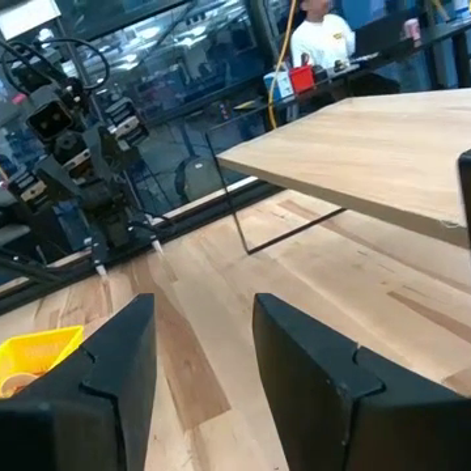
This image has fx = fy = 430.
[INFO] the yellow basket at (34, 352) relative offset (hand frame): Left by 0.168 m, down by 0.233 m, forward by 0.306 m.
